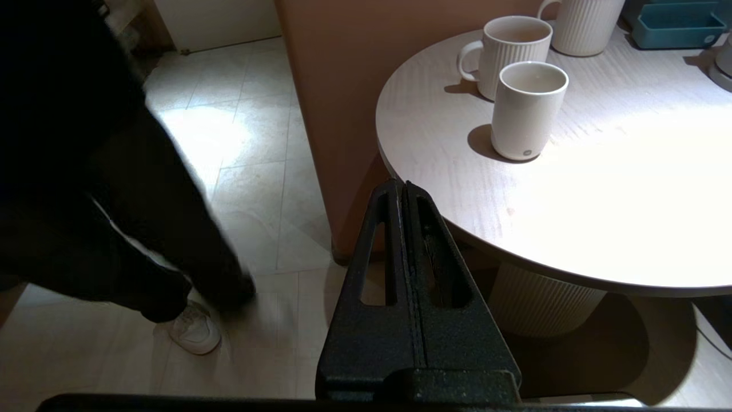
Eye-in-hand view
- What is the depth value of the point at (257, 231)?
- 140.3 centimeters
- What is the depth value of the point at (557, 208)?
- 41.9 centimeters
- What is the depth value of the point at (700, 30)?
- 59.2 centimeters
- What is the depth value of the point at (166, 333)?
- 116.4 centimeters
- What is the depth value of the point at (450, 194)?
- 45.1 centimeters
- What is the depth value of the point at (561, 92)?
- 40.3 centimeters
